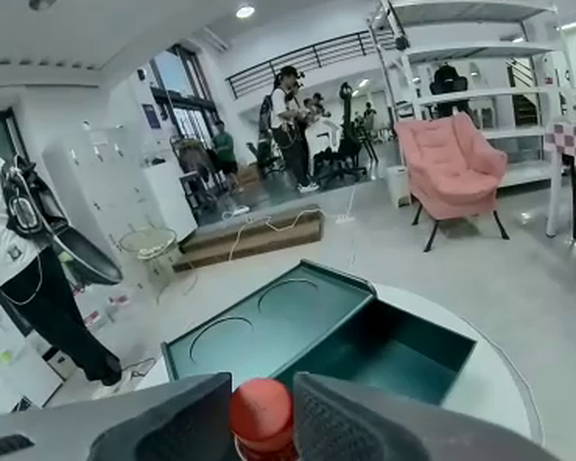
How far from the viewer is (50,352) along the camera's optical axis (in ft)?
3.788

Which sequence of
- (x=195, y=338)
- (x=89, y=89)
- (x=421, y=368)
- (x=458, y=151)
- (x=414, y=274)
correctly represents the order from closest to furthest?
(x=421, y=368) → (x=195, y=338) → (x=414, y=274) → (x=458, y=151) → (x=89, y=89)

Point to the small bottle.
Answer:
(266, 430)

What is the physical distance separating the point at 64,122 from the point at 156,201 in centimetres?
150.3

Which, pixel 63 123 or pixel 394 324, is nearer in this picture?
pixel 394 324

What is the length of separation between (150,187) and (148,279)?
1.164 metres

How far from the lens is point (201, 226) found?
335.0 cm

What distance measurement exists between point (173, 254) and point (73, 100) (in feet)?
7.903

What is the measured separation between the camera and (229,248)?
255.5 centimetres

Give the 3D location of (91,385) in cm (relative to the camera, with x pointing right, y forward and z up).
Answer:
(-142.8, 114.4, -110.5)

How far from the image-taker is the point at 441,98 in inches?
70.18

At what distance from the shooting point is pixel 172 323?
5.596ft

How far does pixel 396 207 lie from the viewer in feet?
8.197

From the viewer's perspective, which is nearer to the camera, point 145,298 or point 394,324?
point 394,324

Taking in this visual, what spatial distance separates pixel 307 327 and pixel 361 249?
5.785 ft

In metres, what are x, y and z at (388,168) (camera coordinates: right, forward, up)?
(1.100, 2.512, 0.684)

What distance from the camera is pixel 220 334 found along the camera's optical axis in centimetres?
27.1

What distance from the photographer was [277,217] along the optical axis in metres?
2.798
